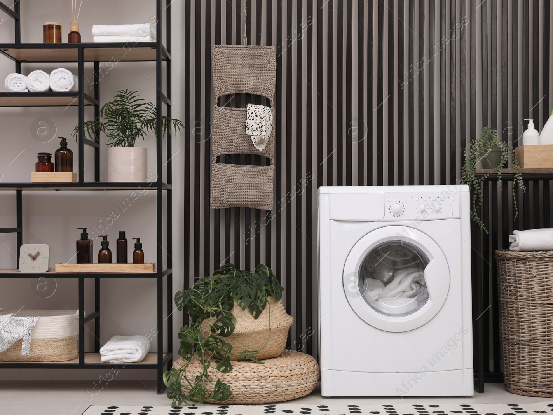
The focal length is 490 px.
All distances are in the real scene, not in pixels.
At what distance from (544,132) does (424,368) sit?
1292 millimetres

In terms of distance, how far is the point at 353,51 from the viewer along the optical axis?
8.93 ft

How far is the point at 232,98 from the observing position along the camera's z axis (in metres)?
2.68

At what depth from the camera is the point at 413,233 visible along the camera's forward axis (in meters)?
2.20

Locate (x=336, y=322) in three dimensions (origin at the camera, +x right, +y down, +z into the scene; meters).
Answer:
(0.27, 0.52, 2.21)

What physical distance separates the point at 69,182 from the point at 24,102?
58 centimetres

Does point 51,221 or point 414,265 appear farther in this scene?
point 51,221

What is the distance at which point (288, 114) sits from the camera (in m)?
2.69

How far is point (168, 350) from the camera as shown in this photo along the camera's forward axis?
8.60 ft

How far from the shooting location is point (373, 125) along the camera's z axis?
269cm

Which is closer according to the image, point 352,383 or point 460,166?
point 352,383

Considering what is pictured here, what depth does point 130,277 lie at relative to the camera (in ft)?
7.59

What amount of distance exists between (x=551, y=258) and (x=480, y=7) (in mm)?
1429

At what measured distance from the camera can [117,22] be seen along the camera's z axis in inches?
107

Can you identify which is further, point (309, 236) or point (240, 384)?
point (309, 236)

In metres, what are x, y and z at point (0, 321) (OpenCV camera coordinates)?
(-1.31, 0.54, 2.32)

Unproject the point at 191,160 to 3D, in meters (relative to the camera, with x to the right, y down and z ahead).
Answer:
(-0.47, -0.26, 2.69)

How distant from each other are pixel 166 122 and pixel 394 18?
4.54ft

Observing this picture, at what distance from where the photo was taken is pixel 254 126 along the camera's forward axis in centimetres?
251

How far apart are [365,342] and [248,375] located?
0.54 metres

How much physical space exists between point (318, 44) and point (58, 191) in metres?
1.65
